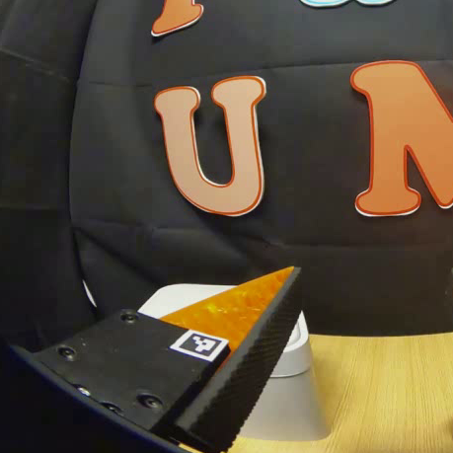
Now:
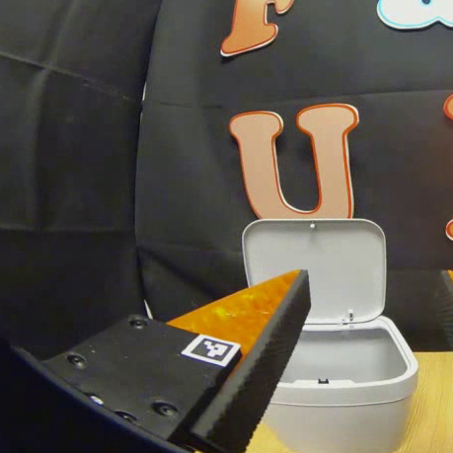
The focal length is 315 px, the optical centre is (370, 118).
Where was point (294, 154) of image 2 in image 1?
[210, 128]
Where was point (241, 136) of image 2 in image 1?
[164, 112]
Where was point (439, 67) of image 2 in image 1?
[352, 42]
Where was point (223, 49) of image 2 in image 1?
[153, 30]
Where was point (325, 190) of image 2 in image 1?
[237, 163]
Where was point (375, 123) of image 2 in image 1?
[286, 97]
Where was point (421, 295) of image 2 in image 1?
[332, 272]
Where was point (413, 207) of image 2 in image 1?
[321, 180]
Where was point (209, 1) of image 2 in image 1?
out of view
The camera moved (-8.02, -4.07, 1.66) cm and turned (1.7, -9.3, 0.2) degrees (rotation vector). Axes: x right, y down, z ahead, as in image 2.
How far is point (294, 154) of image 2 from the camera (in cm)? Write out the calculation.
Same point in image 1: (210, 128)
Lens distortion: too large to triangulate
Estimated depth ≈ 66.6 cm
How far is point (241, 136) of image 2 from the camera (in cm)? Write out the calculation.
Same point in image 1: (164, 112)
Lens distortion: too large to triangulate
Estimated depth ≈ 70.0 cm
